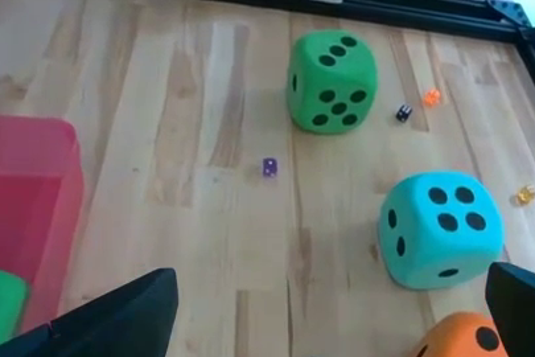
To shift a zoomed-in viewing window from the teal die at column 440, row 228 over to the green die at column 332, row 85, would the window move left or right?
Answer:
left
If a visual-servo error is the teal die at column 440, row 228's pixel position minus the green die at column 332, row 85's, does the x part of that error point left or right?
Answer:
right
